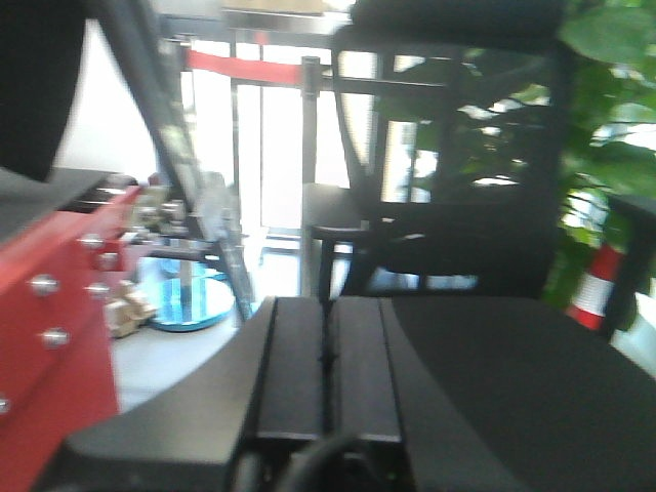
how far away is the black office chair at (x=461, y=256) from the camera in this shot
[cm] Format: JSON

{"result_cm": 101.3}

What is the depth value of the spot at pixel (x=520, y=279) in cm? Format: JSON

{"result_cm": 104.9}

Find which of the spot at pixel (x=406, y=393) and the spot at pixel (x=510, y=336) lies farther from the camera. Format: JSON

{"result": "spot at pixel (x=510, y=336)"}

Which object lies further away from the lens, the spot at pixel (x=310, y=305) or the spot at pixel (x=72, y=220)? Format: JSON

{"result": "spot at pixel (x=72, y=220)"}

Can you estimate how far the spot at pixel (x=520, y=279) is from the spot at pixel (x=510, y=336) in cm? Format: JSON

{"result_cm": 21.0}

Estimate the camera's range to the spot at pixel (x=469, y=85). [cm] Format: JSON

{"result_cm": 96.8}

